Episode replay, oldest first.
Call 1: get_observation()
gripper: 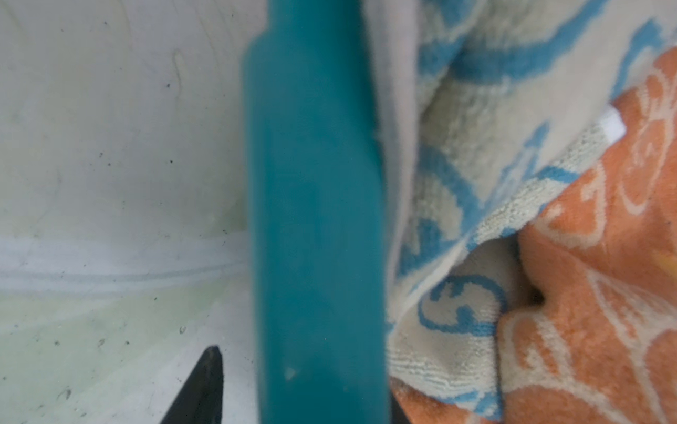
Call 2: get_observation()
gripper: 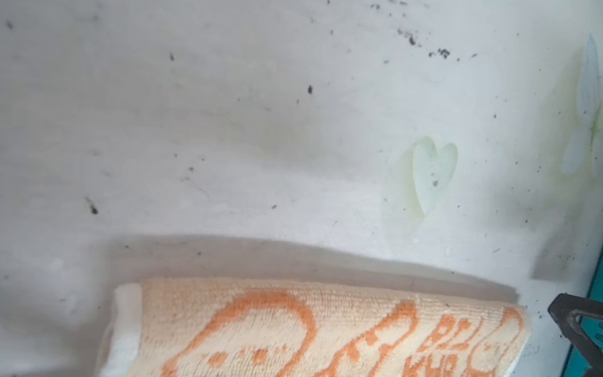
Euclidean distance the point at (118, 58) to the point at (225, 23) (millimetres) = 29
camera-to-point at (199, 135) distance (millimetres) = 98
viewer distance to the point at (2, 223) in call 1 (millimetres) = 100
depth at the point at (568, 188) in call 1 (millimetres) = 152
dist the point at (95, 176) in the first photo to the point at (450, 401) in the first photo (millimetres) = 145
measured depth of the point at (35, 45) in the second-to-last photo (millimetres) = 97
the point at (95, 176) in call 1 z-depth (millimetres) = 112
